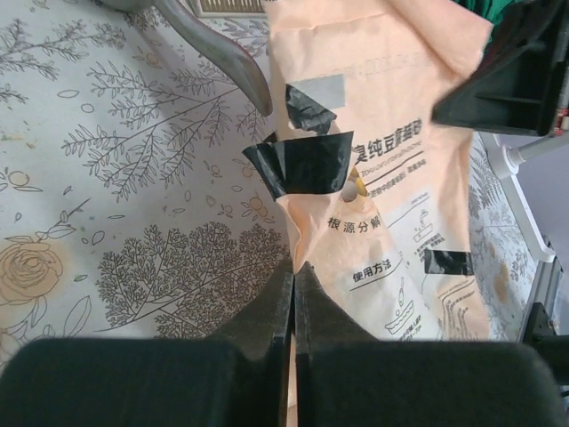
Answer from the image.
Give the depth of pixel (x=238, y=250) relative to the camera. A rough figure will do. Depth: 0.25 m.
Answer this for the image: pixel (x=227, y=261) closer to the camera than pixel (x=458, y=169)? Yes
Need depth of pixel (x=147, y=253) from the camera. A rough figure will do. Close to 0.21 m.
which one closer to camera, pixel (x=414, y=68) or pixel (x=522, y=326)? Pixel (x=414, y=68) is closer.
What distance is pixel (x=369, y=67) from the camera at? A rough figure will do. About 0.22 m from the camera.
